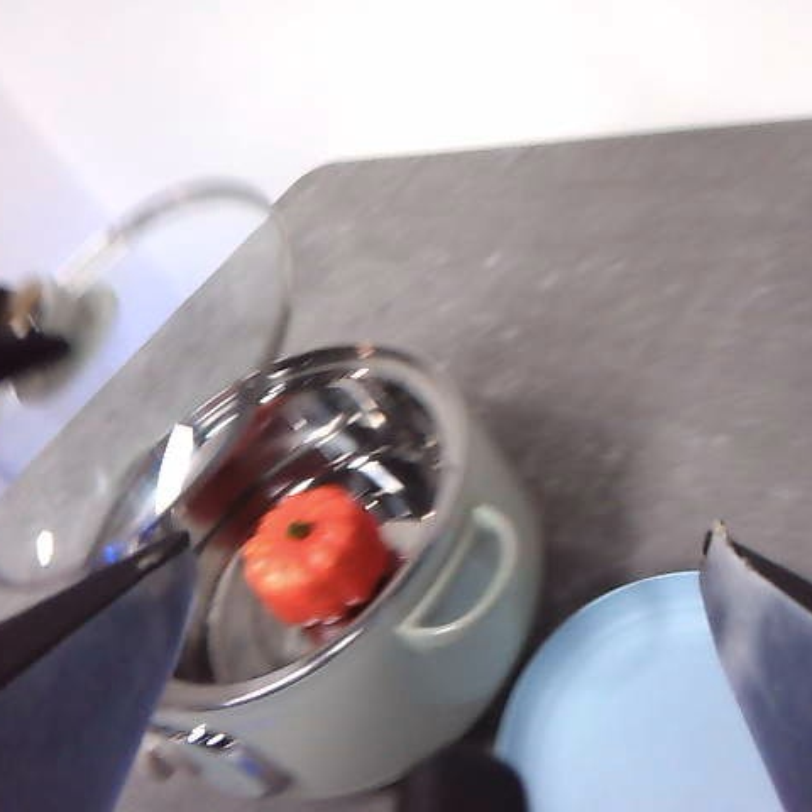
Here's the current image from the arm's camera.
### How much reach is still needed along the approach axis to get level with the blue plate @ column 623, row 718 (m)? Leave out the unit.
0.195

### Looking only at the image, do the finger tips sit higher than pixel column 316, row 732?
Yes.

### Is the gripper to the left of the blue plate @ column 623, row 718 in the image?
Yes.

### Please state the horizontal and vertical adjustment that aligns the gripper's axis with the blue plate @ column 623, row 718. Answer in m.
right 0.090, down 0.222

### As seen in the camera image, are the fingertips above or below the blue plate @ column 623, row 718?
Above.

